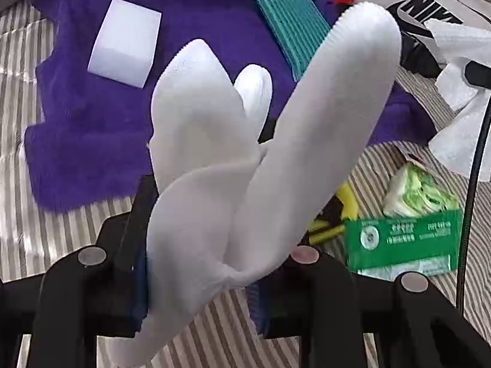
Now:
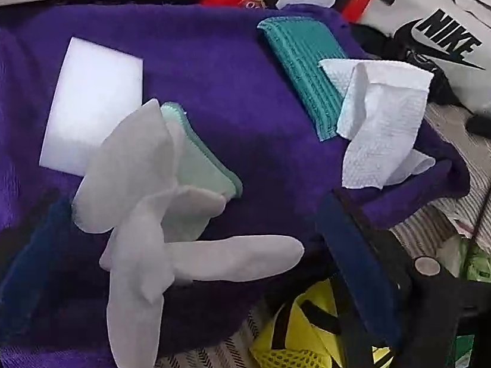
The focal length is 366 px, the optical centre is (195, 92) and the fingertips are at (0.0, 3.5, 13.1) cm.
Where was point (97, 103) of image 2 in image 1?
[128, 35]
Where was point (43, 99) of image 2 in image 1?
[92, 34]
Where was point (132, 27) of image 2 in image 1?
out of view
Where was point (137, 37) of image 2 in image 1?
[160, 1]
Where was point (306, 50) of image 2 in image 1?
[289, 17]
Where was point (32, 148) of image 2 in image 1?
[82, 62]
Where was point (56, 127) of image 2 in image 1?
[101, 46]
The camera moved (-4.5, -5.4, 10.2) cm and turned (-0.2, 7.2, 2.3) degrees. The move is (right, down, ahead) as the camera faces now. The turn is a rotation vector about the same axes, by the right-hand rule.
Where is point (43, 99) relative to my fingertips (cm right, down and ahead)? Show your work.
In image 1: (92, 34)
Lens distortion: small
Without the rotation = (92, 34) rotated by (0.2, -7.2, -2.3) degrees = (38, 35)
Parallax in y = 35 - 99 = -64 px
Pixels from centre = 35 - 92 = -57 px
Depth = (focal length * move down - pixels from centre * move ahead) / parallax = (366 * (-5.4) - (-57) * 10.2) / (-64) = (-1976.4 - (-581.4)) / (-64) = -1395 / (-64) = 21.8 cm
Right of the camera ~ -9.7 cm
Down from the camera ~ 0.4 cm
From the fingertips = (right, down, depth) - fingertips = (-9.7, 0.4, 21.8) - (0.0, 3.5, 13.1) = (-9.7, -3.1, 8.7) cm
If I closed now, would that point be between the fingertips? no
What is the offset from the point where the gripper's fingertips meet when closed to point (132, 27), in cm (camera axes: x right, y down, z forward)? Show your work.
In image 1: out of view, so can't triangulate
Depth ~ 27.7 cm
Right of the camera ~ -4.9 cm
Down from the camera ~ -5.1 cm
From the fingertips = (right, down, depth) - fingertips = (-4.9, -5.1, 27.7) - (0.0, 3.5, 13.1) = (-4.9, -8.6, 14.6) cm
If I closed now, would that point be between the fingertips? no
